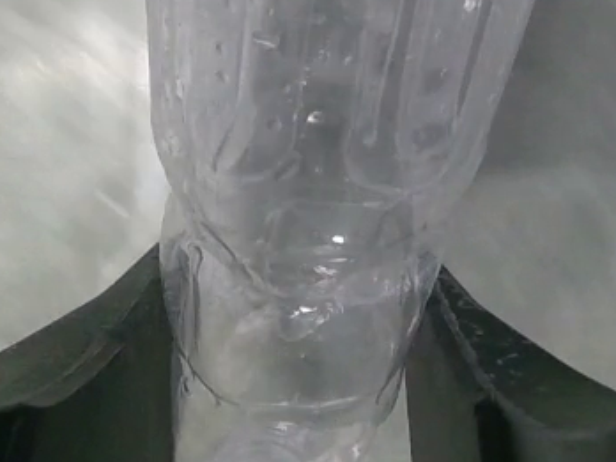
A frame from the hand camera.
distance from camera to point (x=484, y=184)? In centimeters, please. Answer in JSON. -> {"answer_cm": 17.5}
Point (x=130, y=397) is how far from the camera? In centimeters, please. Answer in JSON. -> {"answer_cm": 9.6}
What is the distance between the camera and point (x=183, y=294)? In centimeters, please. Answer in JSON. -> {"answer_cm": 12.4}
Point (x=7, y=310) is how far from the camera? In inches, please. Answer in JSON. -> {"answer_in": 8.0}
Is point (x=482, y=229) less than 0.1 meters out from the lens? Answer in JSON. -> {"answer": false}
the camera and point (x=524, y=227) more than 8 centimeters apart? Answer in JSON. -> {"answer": true}
